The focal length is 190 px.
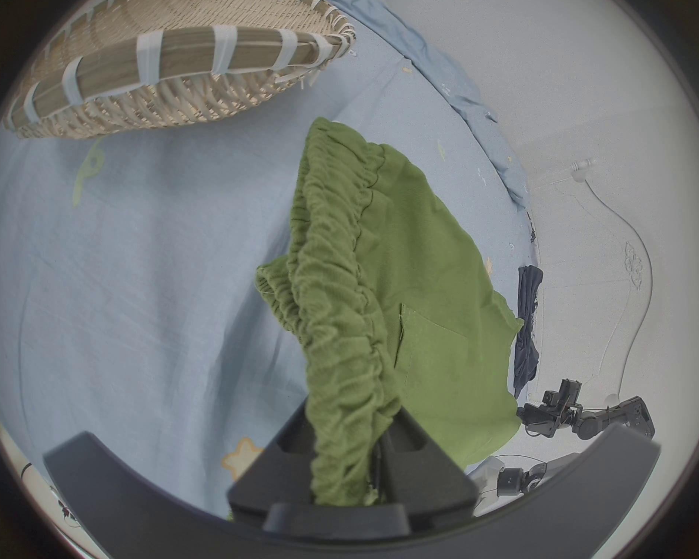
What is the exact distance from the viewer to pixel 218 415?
0.08 m

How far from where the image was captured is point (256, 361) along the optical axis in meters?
0.10

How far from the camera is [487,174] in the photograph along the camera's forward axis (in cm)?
42.2

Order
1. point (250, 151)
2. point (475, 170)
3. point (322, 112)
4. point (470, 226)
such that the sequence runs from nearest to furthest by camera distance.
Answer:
point (250, 151) < point (322, 112) < point (470, 226) < point (475, 170)

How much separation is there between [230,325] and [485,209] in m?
0.47

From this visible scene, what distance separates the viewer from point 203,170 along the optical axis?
0.285 feet

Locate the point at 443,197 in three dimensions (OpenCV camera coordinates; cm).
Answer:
(12.9, -11.3, 23.5)

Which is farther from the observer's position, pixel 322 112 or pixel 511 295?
pixel 511 295

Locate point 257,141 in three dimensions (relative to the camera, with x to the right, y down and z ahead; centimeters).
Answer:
(-6.2, -9.4, 10.6)

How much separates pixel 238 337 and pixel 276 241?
5.9 centimetres

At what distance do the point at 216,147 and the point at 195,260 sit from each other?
0.07m

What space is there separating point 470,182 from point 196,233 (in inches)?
16.92

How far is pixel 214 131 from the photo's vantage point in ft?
0.29

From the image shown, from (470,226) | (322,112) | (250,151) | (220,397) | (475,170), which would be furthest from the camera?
(475,170)

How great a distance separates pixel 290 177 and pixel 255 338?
0.340 ft

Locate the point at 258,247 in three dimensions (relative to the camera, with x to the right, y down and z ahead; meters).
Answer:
(-0.052, -0.019, 0.103)

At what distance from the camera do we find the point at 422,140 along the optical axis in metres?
0.23

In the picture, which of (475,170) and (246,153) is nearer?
(246,153)

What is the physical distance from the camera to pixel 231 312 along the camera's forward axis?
9.2 centimetres

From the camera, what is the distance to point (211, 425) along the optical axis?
0.08 m

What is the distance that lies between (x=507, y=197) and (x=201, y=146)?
85.0 centimetres

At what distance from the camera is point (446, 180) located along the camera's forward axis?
25.0 cm

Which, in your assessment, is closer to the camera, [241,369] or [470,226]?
[241,369]
